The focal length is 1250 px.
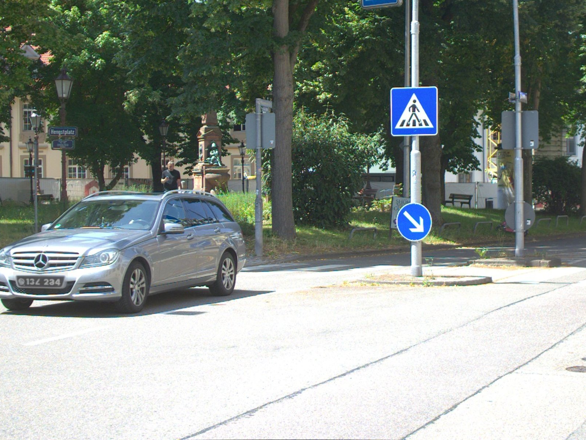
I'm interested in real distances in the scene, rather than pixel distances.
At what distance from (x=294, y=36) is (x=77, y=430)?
21.2m

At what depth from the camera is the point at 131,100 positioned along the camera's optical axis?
58.9m

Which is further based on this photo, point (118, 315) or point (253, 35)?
point (253, 35)

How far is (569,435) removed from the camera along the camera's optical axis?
793cm

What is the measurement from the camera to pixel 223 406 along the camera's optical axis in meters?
8.69

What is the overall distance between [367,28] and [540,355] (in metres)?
24.5

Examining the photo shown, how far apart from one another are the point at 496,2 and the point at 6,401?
92.8 feet

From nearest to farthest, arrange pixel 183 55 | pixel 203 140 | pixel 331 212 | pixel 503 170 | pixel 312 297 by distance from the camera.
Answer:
pixel 312 297 → pixel 183 55 → pixel 331 212 → pixel 203 140 → pixel 503 170

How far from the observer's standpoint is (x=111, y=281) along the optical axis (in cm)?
1475

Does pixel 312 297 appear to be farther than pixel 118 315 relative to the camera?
Yes

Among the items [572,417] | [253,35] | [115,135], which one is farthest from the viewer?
[115,135]

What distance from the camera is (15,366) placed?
34.2ft

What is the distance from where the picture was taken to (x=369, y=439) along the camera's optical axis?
770 cm

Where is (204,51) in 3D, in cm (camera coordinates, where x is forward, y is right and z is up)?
(2764, -194, 369)

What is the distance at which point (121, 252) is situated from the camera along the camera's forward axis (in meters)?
14.8

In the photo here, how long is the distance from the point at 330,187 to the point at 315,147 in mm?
1345

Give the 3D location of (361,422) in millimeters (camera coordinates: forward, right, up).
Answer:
(8136, 446, -1302)

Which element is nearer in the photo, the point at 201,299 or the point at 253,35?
the point at 201,299

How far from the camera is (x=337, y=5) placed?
30.8 m

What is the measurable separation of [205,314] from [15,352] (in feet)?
11.1

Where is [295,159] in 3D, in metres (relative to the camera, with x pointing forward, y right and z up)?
(28.99, 0.06, 1.39)

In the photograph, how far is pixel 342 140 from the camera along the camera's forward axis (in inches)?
1352

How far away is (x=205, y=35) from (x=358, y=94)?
11731 millimetres
